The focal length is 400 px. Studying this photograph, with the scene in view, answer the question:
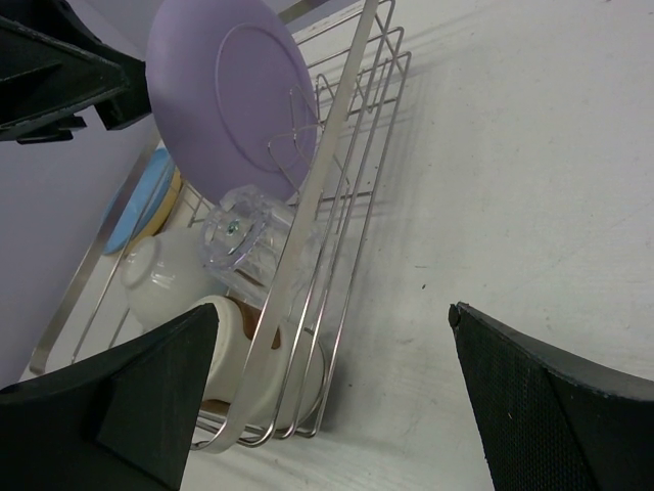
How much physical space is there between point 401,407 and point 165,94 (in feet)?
0.874

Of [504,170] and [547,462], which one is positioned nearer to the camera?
[547,462]

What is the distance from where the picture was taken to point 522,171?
294 millimetres

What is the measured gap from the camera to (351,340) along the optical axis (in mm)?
313

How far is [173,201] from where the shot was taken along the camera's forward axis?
0.607 metres

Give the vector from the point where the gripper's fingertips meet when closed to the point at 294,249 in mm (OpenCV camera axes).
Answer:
(-22, -20, 86)

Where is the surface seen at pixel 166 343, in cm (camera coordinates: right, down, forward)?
(-4.4, 2.4, 10.3)

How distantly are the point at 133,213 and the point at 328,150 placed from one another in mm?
512

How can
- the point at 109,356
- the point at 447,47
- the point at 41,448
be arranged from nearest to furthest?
the point at 41,448
the point at 109,356
the point at 447,47

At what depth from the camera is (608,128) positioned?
0.886 ft

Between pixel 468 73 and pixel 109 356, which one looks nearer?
pixel 109 356

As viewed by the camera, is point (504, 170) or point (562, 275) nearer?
point (562, 275)

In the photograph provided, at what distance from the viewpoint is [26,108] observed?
21.9cm

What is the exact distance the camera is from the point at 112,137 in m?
0.840

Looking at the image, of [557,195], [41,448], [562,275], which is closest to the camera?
[41,448]

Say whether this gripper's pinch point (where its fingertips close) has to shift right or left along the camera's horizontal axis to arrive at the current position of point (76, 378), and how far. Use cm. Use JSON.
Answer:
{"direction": "left", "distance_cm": 4.7}

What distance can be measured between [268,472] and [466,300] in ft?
0.637

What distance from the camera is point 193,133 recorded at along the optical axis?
29.1 cm

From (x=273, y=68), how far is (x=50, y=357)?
601 millimetres

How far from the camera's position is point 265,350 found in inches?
8.52

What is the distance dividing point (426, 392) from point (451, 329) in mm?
44

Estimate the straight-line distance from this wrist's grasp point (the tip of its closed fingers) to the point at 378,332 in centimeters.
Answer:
16.2

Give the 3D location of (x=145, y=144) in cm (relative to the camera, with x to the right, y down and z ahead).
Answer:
(-42.2, -23.8, 88.8)

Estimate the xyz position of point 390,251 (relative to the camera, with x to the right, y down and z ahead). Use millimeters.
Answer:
(46, -1, 331)

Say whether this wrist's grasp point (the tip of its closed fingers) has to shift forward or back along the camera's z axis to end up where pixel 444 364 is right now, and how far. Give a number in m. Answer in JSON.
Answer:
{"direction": "forward", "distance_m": 0.112}

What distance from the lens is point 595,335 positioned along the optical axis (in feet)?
0.719

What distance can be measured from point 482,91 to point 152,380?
0.357 m
